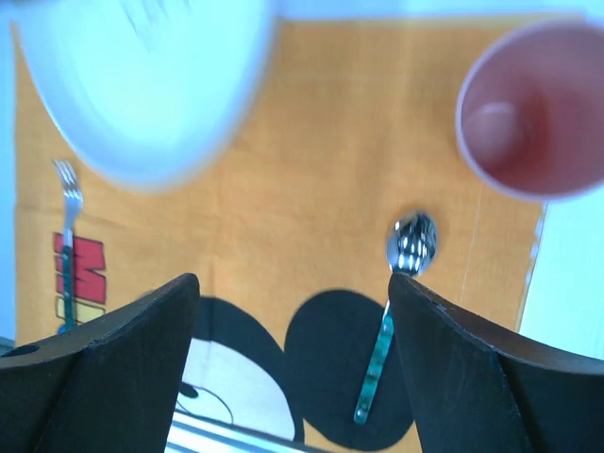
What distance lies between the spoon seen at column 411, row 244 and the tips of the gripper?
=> 18 cm
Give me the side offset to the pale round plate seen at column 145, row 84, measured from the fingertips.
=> 9 cm to the left
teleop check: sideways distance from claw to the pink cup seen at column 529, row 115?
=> 18 cm to the right
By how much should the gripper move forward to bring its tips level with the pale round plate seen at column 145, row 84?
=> 12 cm
